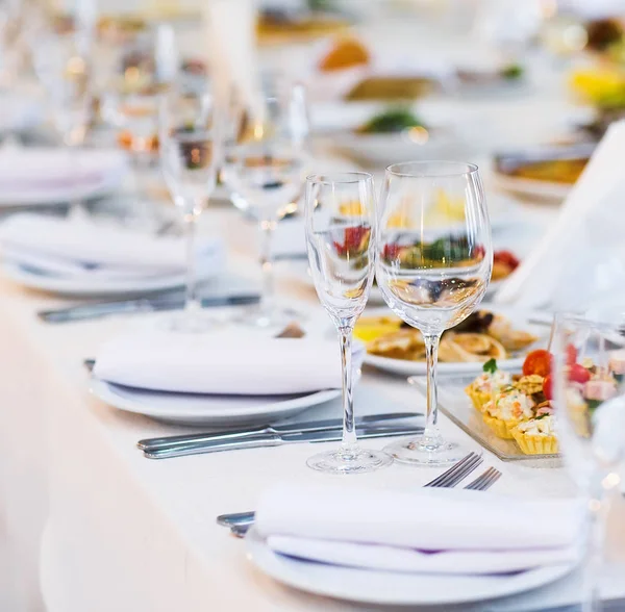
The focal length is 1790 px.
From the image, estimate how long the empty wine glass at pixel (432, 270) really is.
0.7 feet.

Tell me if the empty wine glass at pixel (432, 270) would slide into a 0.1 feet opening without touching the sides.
No.

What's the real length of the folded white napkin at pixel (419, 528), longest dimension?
0.7 feet.

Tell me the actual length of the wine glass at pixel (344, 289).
0.7 feet.

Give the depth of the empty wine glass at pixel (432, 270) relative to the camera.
4.1 feet.

